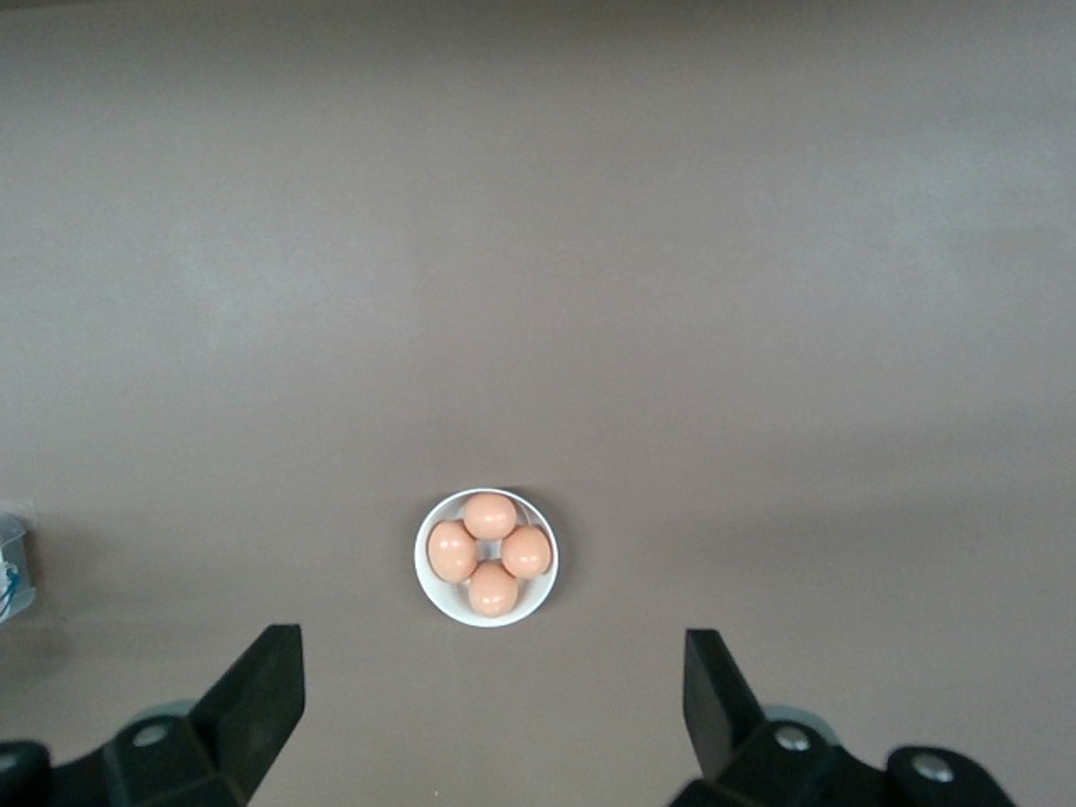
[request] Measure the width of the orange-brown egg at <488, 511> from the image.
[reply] ~4.2 centimetres.
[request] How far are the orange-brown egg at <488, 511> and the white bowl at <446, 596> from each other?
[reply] ~8.7 centimetres.
